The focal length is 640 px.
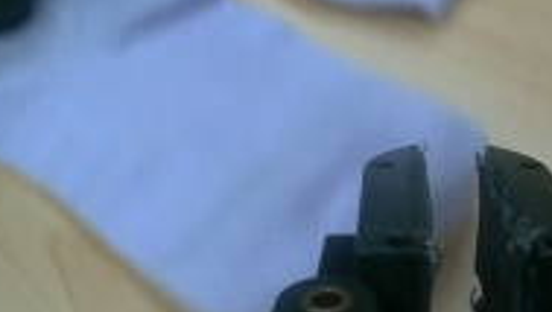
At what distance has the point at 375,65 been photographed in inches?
7.50

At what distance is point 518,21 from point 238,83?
0.289ft

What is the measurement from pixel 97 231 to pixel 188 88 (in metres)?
0.05

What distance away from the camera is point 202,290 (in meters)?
0.16

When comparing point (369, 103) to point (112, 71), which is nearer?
point (369, 103)

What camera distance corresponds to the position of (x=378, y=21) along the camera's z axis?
19.9cm

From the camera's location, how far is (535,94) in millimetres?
174

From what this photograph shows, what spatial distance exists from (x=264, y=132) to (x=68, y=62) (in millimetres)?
67

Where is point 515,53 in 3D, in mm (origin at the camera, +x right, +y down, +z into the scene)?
(72, -31, 183)

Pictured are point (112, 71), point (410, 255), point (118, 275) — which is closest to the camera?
point (410, 255)

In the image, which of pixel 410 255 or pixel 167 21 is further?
pixel 167 21

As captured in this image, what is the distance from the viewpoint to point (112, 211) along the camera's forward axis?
18.0 centimetres

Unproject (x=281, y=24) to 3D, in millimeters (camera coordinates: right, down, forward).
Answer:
(3, -41, 202)

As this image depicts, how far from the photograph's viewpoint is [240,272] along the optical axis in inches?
6.39

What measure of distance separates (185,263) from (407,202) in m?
0.10

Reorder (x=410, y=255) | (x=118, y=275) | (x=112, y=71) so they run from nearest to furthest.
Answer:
(x=410, y=255), (x=118, y=275), (x=112, y=71)

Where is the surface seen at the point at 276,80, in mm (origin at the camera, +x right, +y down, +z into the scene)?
(1, -22, 192)

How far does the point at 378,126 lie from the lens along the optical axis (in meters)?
0.18

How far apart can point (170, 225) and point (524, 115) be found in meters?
0.10

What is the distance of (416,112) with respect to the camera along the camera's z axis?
0.581 feet

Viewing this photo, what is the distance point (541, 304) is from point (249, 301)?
99 mm

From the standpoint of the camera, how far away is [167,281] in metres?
0.17
